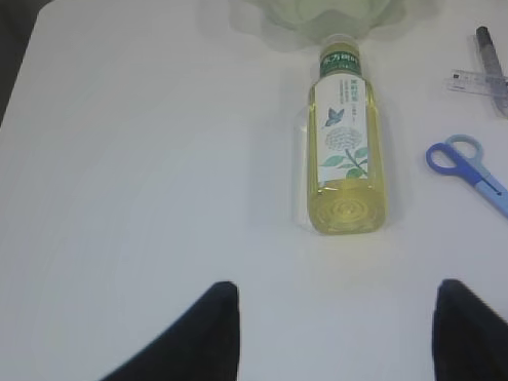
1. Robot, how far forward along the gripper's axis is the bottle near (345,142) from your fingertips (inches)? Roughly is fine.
11 inches
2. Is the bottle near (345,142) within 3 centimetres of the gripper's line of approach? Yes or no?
no
